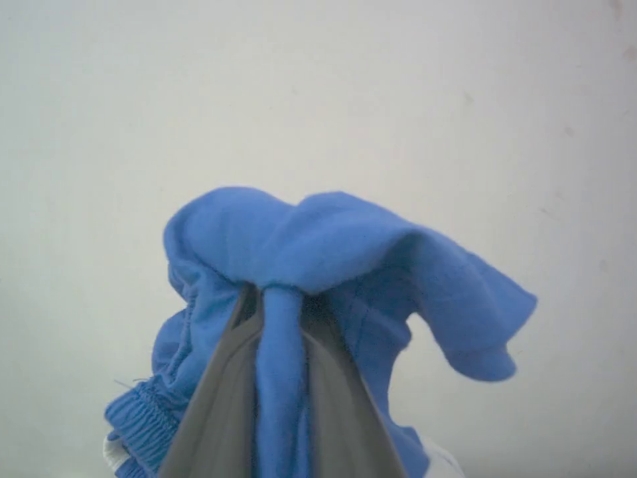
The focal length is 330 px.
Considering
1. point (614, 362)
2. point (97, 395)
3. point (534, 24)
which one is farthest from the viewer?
point (97, 395)

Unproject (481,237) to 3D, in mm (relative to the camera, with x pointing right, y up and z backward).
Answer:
(194, 2, -409)

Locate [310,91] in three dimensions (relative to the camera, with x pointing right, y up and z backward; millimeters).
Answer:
(-10, 171, -374)

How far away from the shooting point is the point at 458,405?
0.477 meters

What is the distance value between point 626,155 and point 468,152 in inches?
6.91

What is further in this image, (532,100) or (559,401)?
(559,401)

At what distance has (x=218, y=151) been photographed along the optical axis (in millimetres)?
394

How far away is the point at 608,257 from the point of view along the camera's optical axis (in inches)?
16.06

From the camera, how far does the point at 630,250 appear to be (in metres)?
0.404

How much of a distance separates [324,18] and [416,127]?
15.9cm

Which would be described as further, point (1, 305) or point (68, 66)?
point (1, 305)

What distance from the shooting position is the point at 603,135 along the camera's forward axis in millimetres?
373

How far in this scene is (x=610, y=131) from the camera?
1.220 feet

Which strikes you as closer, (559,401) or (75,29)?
(75,29)

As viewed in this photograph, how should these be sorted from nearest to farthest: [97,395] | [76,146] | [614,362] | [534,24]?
[534,24] < [76,146] < [614,362] < [97,395]

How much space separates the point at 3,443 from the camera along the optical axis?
55.9cm

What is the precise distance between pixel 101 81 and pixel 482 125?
458 millimetres

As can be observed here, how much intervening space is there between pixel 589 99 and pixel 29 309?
2.610 feet

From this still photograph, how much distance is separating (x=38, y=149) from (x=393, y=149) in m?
0.462

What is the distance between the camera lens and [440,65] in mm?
363

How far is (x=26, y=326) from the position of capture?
0.476 m

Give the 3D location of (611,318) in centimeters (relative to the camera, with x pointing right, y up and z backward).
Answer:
(36.8, -10.1, -42.9)

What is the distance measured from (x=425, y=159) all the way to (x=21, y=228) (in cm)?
55.7
